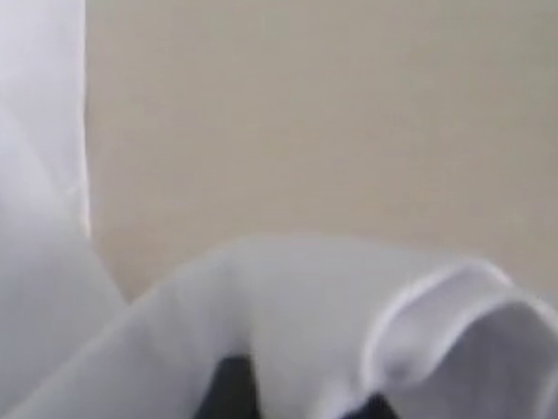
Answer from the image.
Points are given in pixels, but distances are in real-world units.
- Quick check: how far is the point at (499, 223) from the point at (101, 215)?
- approx 0.073 m
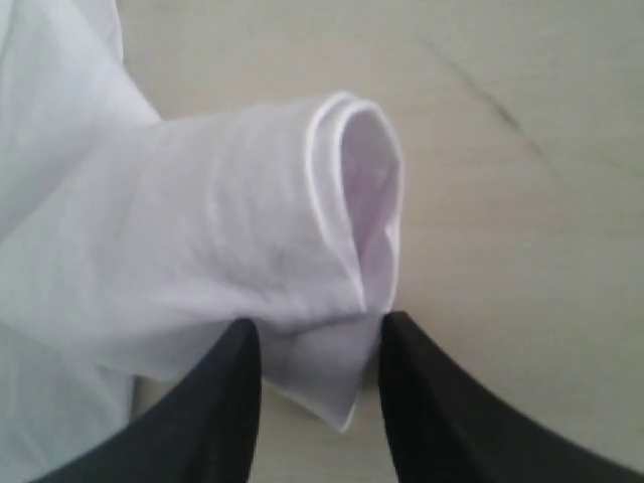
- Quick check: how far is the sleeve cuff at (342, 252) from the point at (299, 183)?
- approx 0.017 m
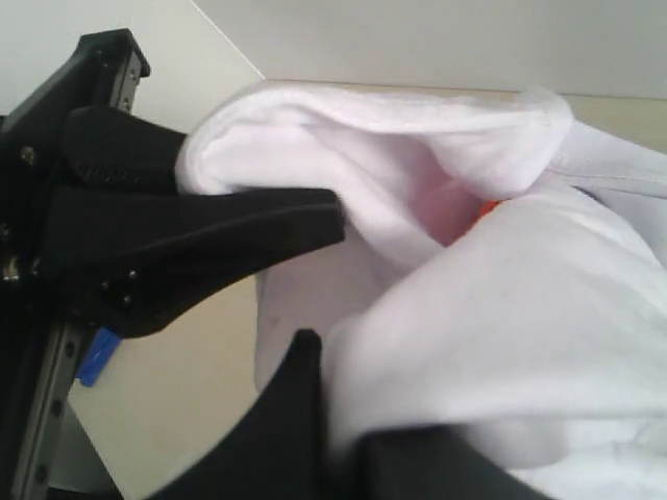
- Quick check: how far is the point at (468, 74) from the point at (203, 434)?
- approx 0.584 m
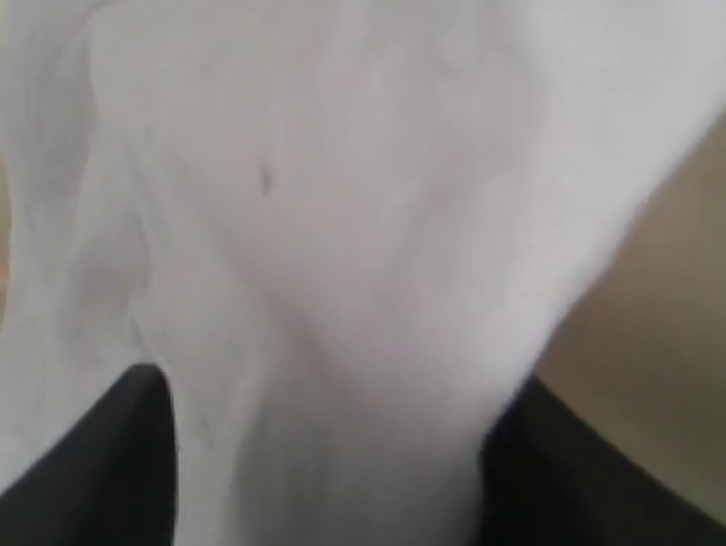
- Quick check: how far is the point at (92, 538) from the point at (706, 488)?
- approx 0.091 m
